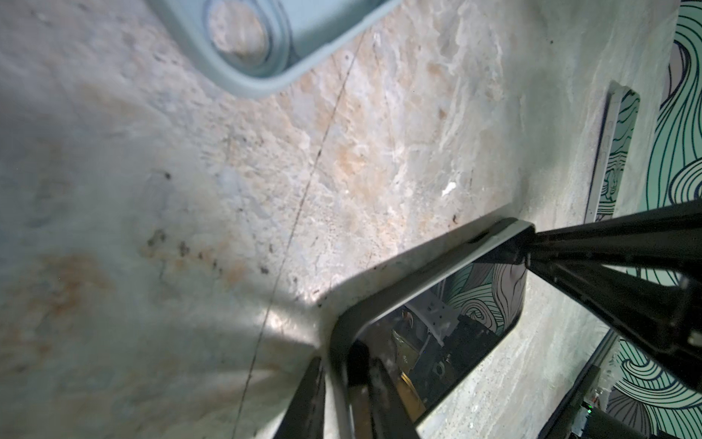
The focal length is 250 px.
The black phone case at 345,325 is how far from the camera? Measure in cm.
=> 9.4 cm
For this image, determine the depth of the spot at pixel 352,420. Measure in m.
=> 0.094 m
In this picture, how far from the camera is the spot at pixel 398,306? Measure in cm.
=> 10.0 cm
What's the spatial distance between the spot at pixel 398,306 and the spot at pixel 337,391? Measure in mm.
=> 38 mm
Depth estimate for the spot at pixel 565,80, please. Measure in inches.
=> 7.5 in
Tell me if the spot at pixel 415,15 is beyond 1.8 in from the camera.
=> yes
